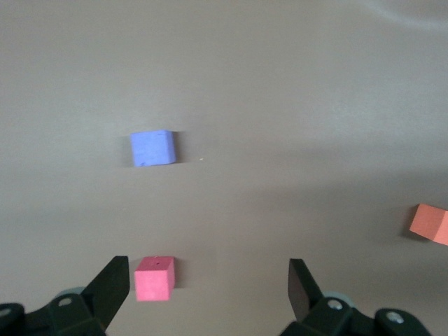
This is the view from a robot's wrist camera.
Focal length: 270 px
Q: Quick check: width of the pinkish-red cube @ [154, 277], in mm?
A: Looks like 75mm.
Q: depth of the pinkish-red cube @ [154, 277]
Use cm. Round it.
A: Its depth is about 49cm.
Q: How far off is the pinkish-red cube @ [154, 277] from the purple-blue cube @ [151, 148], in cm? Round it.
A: Roughly 24cm.
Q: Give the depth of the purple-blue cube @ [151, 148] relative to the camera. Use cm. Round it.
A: Depth: 47cm.
